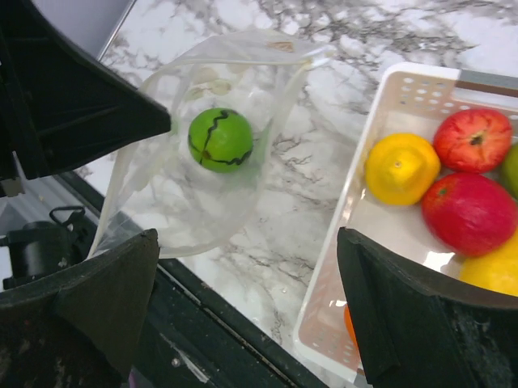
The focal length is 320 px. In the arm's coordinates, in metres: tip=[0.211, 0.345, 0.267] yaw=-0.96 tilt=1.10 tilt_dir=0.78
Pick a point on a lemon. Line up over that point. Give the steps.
Lemon: at (401, 165)
Where the gripper would land: (325, 252)
Error right in the image ≈ 0.085 m
Error up in the image ≈ 0.071 m
Image right, in the arm's axes = (cos(yaw), sin(yaw)) = (cos(-0.96), sin(-0.96)) = (0.574, -0.819)
Image up, in the arm's axes = (-sin(yaw), cos(yaw)) = (0.819, 0.574)
Move = error right × image right + error up × image up = 0.085 × (0.574, -0.819) + 0.071 × (0.819, 0.574) = (0.107, -0.029) m
Target = tip + move = (0.211, 0.345) + (0.107, -0.029) = (0.318, 0.316) m
Distance to move = √(0.107² + (-0.029)²) = 0.111 m
Lined up to begin with (within 0.02 m)? 0.111 ≥ 0.02, so no
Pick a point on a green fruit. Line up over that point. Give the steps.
Green fruit: at (220, 132)
Where the gripper would land: (325, 252)
Error right in the image ≈ -0.099 m
Error up in the image ≈ 0.133 m
Image right, in the arm's axes = (cos(yaw), sin(yaw)) = (cos(-0.96), sin(-0.96)) = (0.574, -0.819)
Image up, in the arm's axes = (-sin(yaw), cos(yaw)) = (0.819, 0.574)
Move = error right × image right + error up × image up = -0.099 × (0.574, -0.819) + 0.133 × (0.819, 0.574) = (0.052, 0.157) m
Target = tip + move = (0.211, 0.345) + (0.052, 0.157) = (0.263, 0.502) m
Distance to move = √(0.052² + 0.157²) = 0.165 m
Lined up to begin with (within 0.02 m)? 0.165 ≥ 0.02, so no
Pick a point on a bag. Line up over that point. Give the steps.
Bag: at (263, 78)
Where the gripper would land: (325, 252)
Error right in the image ≈ -0.066 m
Error up in the image ≈ 0.228 m
Image right, in the arm's axes = (cos(yaw), sin(yaw)) = (cos(-0.96), sin(-0.96)) = (0.574, -0.819)
Image up, in the arm's axes = (-sin(yaw), cos(yaw)) = (0.819, 0.574)
Move = error right × image right + error up × image up = -0.066 × (0.574, -0.819) + 0.228 × (0.819, 0.574) = (0.149, 0.185) m
Target = tip + move = (0.211, 0.345) + (0.149, 0.185) = (0.360, 0.530) m
Distance to move = √(0.149² + 0.185²) = 0.238 m
Lined up to begin with (within 0.02 m)? 0.238 ≥ 0.02, so no
